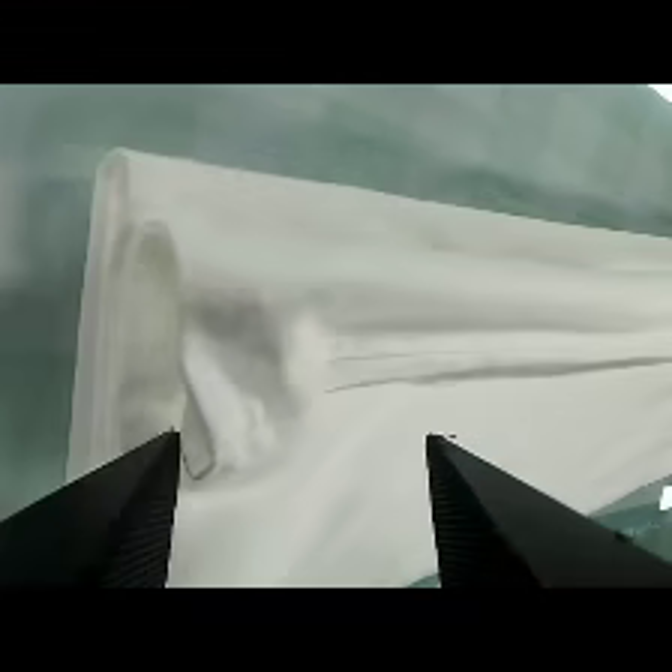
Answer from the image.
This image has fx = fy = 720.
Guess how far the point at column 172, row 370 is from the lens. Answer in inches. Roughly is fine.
Approx. 7 inches
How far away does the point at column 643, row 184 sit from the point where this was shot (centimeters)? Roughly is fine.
Approx. 35 centimeters
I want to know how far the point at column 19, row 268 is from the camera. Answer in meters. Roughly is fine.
Approx. 0.16 meters
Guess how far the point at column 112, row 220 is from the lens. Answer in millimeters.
Approx. 167 millimeters
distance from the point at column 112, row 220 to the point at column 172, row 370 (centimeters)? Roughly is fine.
Approx. 4 centimeters
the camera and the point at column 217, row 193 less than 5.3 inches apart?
No
